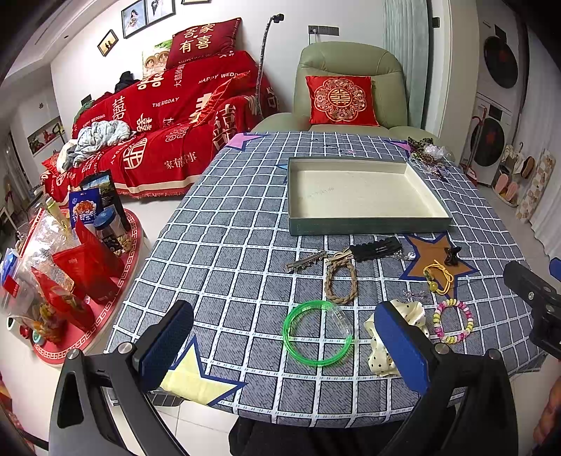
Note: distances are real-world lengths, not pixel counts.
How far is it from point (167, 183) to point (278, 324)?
4.549ft

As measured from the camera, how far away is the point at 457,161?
1.12 metres

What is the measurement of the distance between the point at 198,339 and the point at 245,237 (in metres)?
0.17

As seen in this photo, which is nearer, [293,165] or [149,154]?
[293,165]

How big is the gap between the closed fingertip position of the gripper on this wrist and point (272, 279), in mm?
150

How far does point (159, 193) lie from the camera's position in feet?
4.38

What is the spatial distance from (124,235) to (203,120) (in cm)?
87.8

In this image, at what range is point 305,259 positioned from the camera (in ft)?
0.95

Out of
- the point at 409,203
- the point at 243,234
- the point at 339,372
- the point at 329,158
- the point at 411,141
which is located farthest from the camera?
the point at 411,141

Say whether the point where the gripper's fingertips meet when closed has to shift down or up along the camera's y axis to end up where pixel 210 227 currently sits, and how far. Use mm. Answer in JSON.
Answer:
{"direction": "up", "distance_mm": 57}

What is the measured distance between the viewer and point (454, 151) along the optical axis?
3.513ft

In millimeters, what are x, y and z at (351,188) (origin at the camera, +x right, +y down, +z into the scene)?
(135, -102, 408)

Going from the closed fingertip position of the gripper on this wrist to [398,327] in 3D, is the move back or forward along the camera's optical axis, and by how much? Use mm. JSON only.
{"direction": "back", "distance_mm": 51}

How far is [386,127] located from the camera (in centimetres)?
113.1

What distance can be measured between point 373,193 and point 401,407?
1.205ft

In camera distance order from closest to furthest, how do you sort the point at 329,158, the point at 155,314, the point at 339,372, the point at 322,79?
the point at 339,372 → the point at 155,314 → the point at 329,158 → the point at 322,79

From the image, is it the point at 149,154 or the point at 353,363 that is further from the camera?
the point at 149,154

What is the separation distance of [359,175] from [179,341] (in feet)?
1.52

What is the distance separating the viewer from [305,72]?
1134mm

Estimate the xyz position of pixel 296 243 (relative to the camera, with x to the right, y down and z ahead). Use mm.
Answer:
(20, 5, 316)

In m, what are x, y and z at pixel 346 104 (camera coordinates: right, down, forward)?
(0.364, -0.782, 1.032)

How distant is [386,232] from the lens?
32.0 cm

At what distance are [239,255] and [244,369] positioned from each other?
0.16 m

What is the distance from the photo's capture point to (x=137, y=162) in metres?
1.18

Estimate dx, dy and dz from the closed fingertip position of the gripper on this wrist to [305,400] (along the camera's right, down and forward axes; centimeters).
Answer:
(2.3, 12.4, 4.0)

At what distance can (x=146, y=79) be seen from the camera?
1.29 meters
